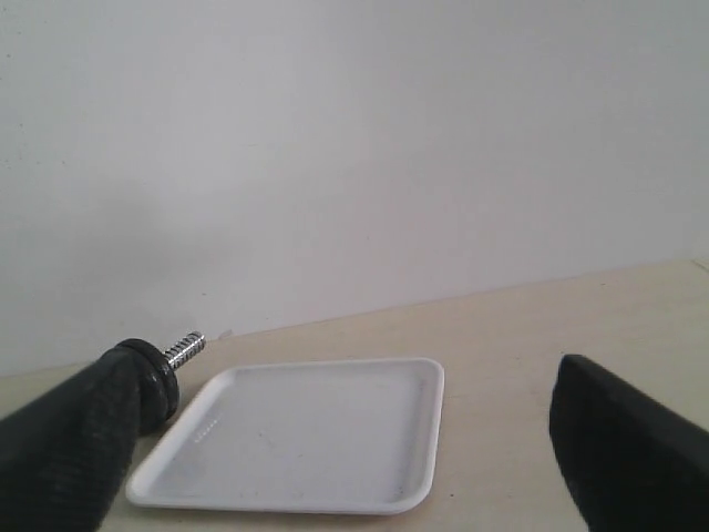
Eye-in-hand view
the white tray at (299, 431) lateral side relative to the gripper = left
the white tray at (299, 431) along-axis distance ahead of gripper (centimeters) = 31.3
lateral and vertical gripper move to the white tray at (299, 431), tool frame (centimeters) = left by 4.5; down by 26.9
